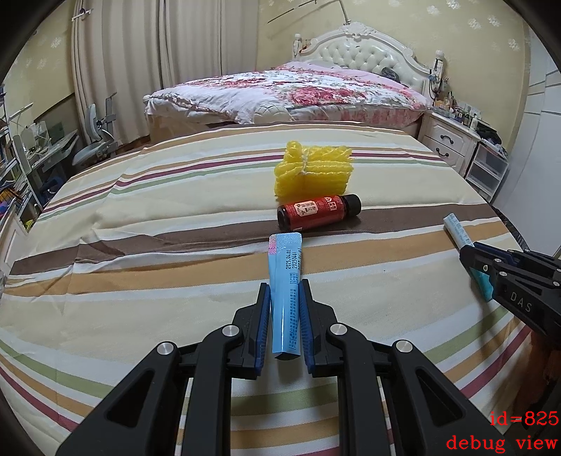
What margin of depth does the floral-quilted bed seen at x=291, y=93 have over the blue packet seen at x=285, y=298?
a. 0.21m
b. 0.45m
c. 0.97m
b. 0.45m
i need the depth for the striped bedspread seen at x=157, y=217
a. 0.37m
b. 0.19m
b. 0.19m
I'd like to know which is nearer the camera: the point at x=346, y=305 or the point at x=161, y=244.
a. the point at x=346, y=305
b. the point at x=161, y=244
a. the point at x=346, y=305
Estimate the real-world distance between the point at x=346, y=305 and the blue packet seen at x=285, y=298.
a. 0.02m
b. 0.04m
b. 0.04m
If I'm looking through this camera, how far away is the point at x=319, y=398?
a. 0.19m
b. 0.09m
b. 0.09m
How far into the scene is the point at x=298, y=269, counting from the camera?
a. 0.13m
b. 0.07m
a. 0.13m
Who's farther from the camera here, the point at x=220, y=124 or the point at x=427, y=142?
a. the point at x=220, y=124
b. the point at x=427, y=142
b. the point at x=427, y=142
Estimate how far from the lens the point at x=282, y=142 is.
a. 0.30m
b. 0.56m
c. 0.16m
a. 0.30m
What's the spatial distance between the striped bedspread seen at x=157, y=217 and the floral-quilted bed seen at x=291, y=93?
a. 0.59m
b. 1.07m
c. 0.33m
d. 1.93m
a. 0.59m
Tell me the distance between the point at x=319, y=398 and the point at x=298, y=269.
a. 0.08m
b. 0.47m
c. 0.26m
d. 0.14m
a. 0.08m
